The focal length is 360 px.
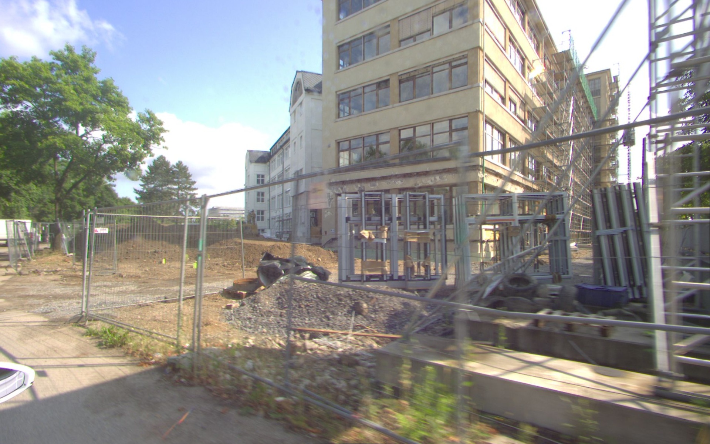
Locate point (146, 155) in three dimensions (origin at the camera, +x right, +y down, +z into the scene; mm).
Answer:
(-13070, -4427, 22713)

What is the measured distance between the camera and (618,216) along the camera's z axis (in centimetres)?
766

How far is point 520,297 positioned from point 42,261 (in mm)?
23035

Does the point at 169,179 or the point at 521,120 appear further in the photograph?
the point at 169,179

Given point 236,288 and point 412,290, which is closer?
point 236,288

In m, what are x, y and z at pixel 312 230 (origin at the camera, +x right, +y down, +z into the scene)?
(-5.05, 0.20, 42.39)

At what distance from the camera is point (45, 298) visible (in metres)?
9.67

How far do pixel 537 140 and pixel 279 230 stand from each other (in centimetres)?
7164

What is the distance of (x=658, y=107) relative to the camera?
2758 mm

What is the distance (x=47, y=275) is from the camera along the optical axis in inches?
553

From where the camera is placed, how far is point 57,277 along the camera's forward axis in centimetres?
1353

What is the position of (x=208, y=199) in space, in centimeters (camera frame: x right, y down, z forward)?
(-174, -34, 430)

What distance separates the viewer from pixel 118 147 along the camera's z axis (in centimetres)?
2002

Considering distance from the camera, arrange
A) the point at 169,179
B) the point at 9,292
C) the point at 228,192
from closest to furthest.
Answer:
1. the point at 228,192
2. the point at 9,292
3. the point at 169,179

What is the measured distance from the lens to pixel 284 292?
7.57m

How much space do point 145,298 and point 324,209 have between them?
21031 mm

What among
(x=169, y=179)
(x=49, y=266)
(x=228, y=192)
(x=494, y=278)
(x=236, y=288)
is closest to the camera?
(x=228, y=192)

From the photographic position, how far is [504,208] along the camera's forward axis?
9.11 m

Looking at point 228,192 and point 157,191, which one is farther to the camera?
point 157,191

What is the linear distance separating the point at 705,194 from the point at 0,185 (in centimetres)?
3935

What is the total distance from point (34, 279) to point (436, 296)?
45.2 feet

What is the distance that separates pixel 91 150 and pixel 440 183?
24065mm

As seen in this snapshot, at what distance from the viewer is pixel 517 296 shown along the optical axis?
221 inches
